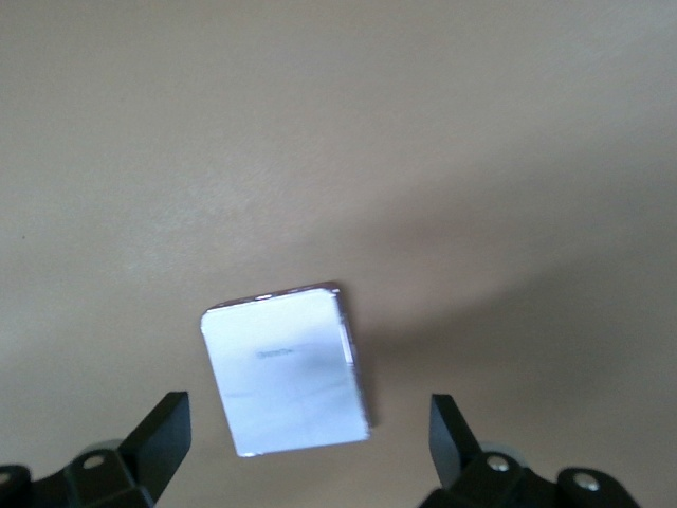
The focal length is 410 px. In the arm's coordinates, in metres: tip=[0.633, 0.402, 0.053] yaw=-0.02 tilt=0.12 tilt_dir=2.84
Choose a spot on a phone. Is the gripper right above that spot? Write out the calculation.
Phone: pixel (287, 370)
Going straight down, the gripper lands at: (329, 365)
Gap right in the picture ≈ -0.022 m
Gap up in the picture ≈ -0.004 m
Picture right, in the arm's axes = (cos(yaw), sin(yaw)) = (cos(-0.02), sin(-0.02)) = (1.000, -0.020)
Picture up, in the arm's axes = (-sin(yaw), cos(yaw)) = (0.020, 1.000)
Move = gap right × picture right + gap up × picture up = -0.022 × (1.000, -0.020) + (-0.004) × (0.020, 1.000) = (-0.022, -0.004) m
Goal = tip + move = (0.633, 0.402) + (-0.022, -0.004) = (0.611, 0.398) m
Length of the move = √((-0.022)² + (-0.004)²) = 0.022 m
Lined up (within 0.02 m)? 0.022 ≥ 0.02, so no
